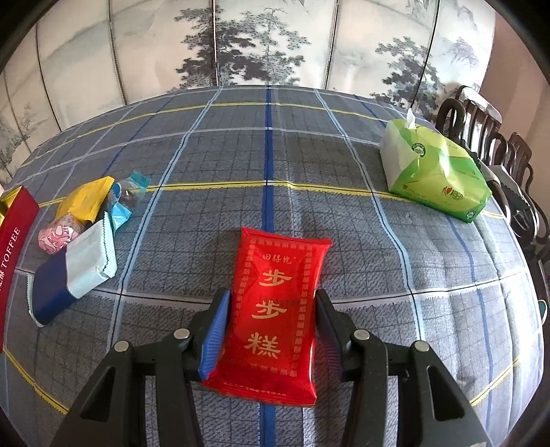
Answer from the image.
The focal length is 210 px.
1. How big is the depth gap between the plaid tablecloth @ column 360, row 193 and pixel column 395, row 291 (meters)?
~0.057 meters
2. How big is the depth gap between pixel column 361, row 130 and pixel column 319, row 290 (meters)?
~0.157 meters
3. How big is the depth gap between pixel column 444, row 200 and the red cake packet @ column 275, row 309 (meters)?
~0.054 meters
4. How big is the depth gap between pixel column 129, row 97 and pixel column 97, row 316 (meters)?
~0.571 meters
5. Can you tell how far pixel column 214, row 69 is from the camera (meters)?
~0.640 meters
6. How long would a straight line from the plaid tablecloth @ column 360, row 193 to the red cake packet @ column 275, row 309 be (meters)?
~0.137 meters
